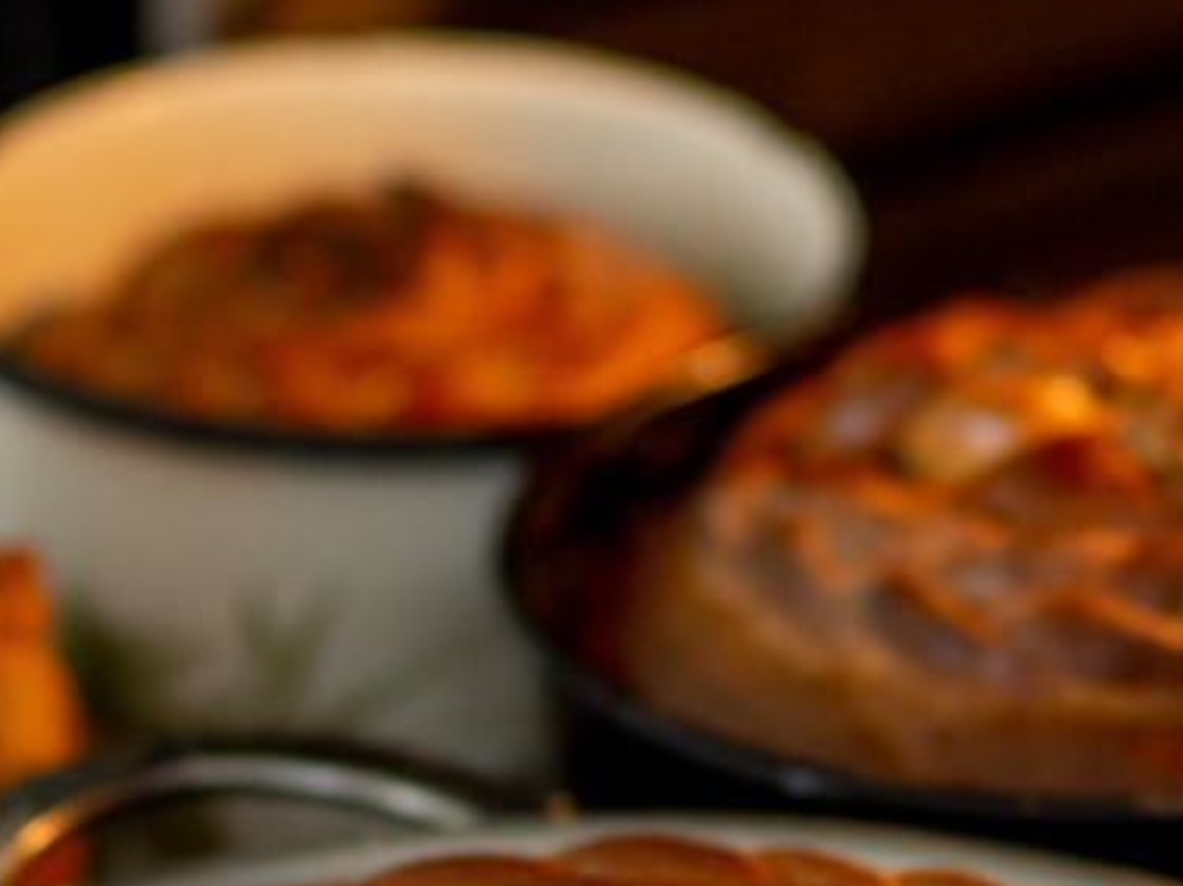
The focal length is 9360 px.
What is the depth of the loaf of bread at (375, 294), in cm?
152.0
